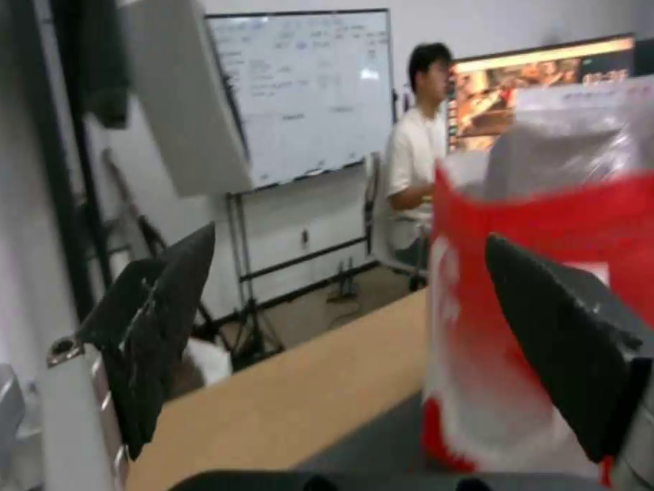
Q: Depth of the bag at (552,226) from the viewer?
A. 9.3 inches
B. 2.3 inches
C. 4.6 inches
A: A
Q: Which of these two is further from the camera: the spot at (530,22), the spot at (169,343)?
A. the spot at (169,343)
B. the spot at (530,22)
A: B
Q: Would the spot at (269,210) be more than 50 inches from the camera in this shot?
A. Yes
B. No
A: A
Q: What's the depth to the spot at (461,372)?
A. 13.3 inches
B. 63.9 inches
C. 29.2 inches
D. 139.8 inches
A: A
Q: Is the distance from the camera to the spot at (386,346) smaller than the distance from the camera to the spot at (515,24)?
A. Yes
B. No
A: A
